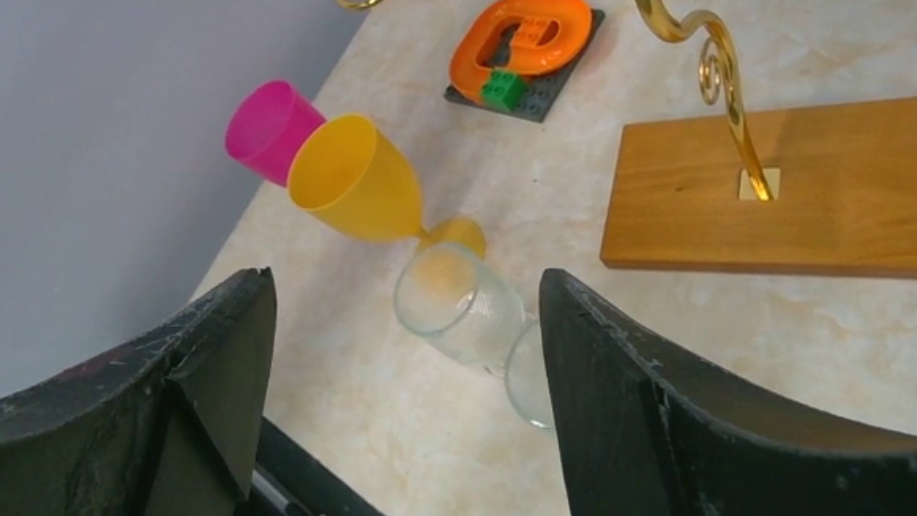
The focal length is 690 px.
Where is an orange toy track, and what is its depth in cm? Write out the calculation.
Pixel: (551, 14)
Opposite edges: (450, 68), (589, 8)
Span in pixels = √((589 − 450)² + (68 − 8)²) = 151 px
Real span ≈ 15.0 cm
Depth = focal length × real span ÷ span in pixels = 690 × 15.0 ÷ 151 = 68.5 cm
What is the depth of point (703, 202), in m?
0.481
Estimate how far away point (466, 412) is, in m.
0.527
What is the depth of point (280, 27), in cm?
88.1
